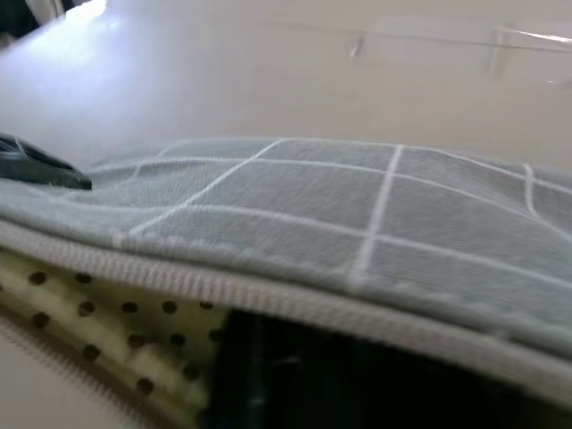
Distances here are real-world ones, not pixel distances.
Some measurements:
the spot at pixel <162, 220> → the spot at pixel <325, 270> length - 3.2 cm
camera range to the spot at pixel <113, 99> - 30.9 cm
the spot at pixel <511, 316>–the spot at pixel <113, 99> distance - 33.5 cm
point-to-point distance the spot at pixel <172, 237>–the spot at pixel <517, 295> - 6.1 cm
